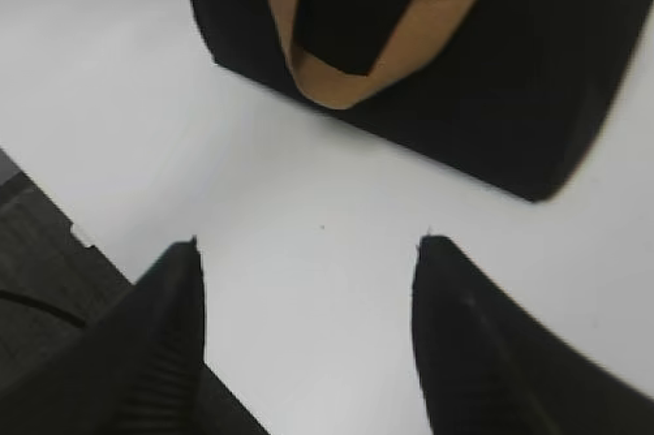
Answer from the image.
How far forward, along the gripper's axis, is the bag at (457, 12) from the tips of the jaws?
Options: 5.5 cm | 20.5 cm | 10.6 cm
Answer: 20.5 cm
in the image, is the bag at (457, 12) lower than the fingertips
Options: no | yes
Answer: no
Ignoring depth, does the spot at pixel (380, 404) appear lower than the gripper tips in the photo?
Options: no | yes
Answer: yes
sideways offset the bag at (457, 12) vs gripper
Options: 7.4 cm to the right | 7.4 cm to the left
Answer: 7.4 cm to the right
